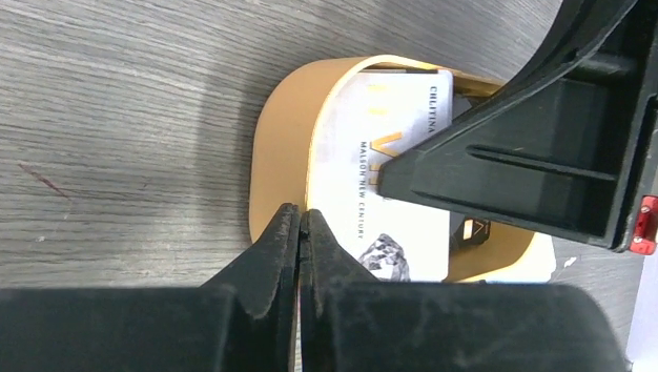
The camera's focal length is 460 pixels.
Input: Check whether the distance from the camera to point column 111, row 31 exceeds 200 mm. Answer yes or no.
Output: No
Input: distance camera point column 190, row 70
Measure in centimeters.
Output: Approx. 15.9 cm
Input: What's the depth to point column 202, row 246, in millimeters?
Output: Approx. 175 mm
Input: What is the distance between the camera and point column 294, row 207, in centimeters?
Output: Approx. 14.5 cm
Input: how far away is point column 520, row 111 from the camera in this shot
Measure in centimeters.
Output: Approx. 16.5 cm
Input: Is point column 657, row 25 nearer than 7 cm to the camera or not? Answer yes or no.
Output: No
